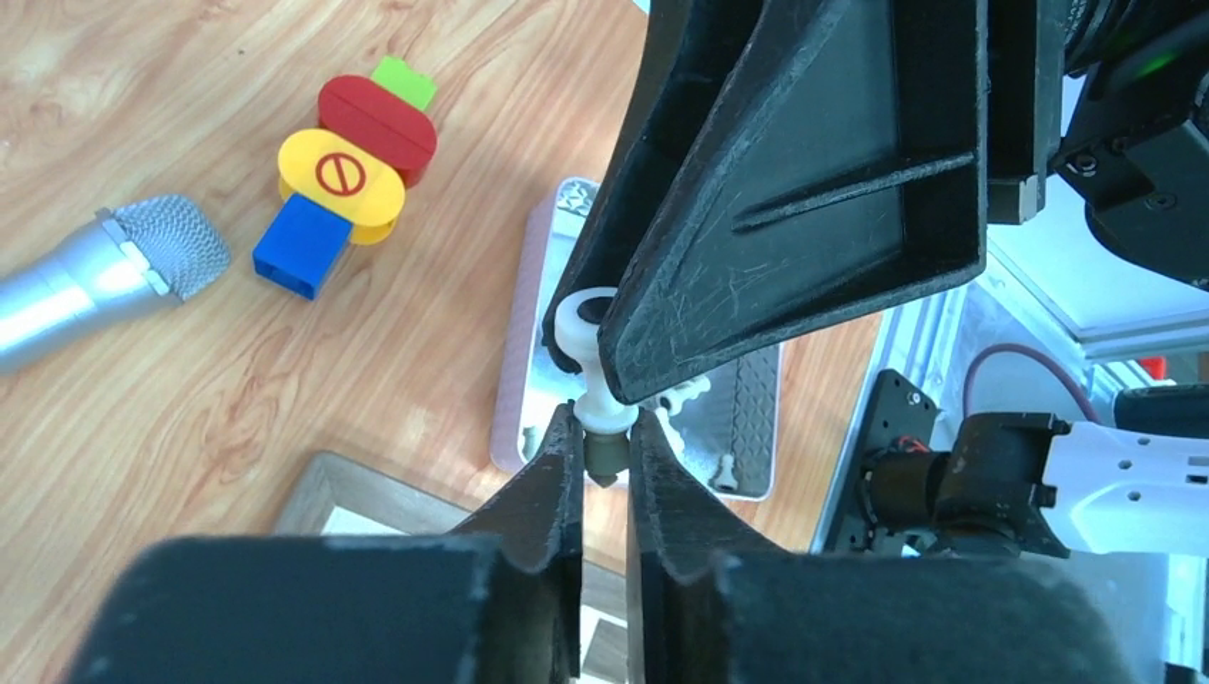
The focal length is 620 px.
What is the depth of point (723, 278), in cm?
11.2
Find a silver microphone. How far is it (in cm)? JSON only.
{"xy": [144, 257], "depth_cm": 25.8}
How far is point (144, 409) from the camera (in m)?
0.288
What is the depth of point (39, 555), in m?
0.263
